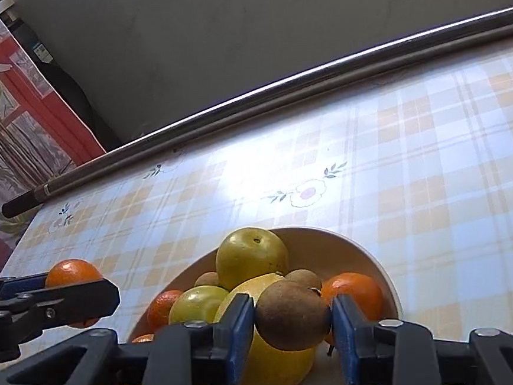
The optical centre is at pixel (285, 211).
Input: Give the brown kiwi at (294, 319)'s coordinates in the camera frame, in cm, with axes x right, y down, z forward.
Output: (0.1, 3.6, 12.6)
